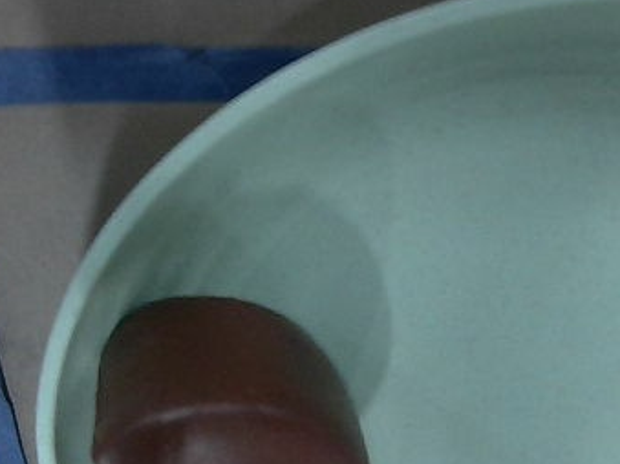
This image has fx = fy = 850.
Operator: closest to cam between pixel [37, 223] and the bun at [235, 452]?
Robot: bun at [235, 452]
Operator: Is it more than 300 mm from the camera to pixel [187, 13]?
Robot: no
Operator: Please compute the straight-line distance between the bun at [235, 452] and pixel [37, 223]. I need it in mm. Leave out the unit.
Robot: 61
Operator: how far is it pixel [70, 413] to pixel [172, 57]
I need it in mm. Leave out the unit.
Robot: 68
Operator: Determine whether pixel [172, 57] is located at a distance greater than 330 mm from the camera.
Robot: no
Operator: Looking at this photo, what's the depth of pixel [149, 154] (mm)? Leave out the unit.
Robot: 159
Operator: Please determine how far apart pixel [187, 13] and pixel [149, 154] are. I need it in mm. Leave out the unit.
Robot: 28
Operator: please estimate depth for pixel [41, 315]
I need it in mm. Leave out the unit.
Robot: 177
